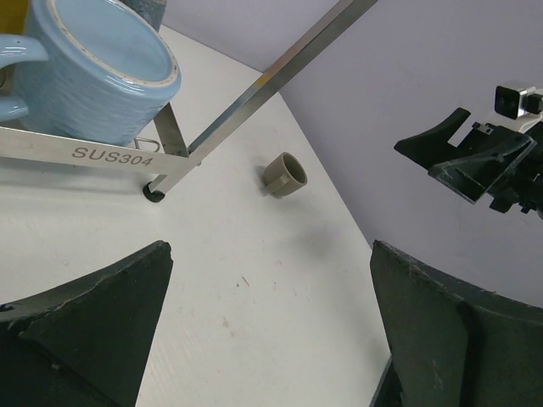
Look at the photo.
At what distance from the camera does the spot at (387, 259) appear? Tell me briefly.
Close to 12.8cm.
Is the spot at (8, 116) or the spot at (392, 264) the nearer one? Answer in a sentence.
The spot at (392, 264) is the nearer one.
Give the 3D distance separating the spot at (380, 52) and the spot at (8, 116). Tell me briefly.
About 79.0cm.
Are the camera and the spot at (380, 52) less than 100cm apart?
Yes
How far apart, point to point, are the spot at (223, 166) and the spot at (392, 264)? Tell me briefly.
Just about 40.2cm.
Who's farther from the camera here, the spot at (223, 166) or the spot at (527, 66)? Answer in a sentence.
That's the spot at (527, 66).
